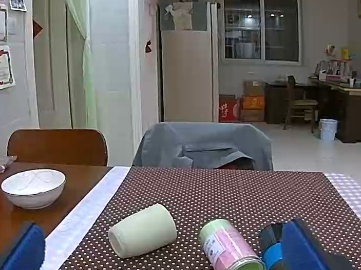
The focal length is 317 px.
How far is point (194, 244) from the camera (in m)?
0.572
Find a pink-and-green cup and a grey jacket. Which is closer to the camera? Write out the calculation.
Pink-and-green cup: pixel (231, 250), depth ≈ 44.9 cm
Grey jacket: pixel (203, 146), depth ≈ 119.3 cm
Compare the depths: 44.9 < 119.3
Closer: pink-and-green cup
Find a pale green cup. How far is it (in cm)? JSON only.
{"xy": [142, 231], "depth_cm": 52.8}
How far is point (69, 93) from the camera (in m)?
2.532
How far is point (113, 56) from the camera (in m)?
2.531
